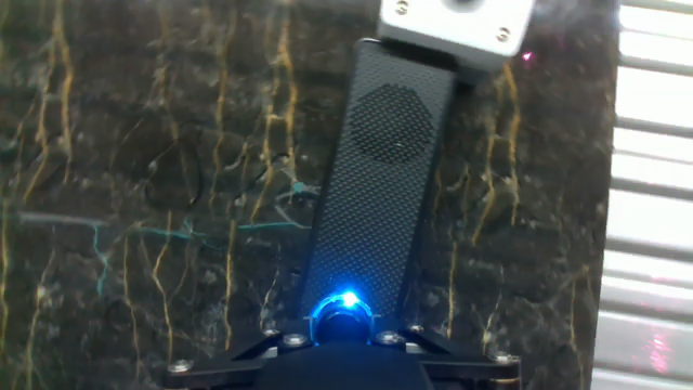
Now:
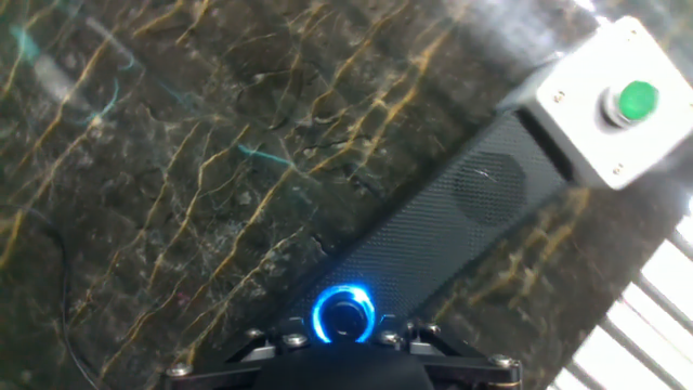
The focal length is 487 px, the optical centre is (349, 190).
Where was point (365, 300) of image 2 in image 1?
[357, 302]
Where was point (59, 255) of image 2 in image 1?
out of view
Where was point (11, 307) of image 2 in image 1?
out of view
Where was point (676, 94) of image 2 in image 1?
out of view
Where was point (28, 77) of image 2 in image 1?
out of view
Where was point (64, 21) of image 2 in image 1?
out of view
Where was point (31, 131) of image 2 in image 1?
out of view
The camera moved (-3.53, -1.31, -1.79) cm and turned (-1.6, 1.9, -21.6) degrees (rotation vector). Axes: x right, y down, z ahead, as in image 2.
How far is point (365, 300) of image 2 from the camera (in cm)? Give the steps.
In image 1: (357, 302)
Lens distortion: small
Corrected for the turn = (357, 302) rotated by (1.6, -1.9, 21.6) degrees = (302, 280)
Shift in x = 302 − 365 = -63 px
Pixels from centre = 302 − 349 = -47 px
Depth = (focal length × move right − pixels from centre × move ahead) ÷ shift = (487 × (-3.53) − (-47) × (-1.79)) ÷ (-63) = (-1719.11 − 84.13) ÷ (-63) = -1803.24 ÷ (-63) = 28.6 cm
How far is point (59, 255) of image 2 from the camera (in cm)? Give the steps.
In image 1: out of view, so can't triangulate
Depth ≈ 32.8 cm
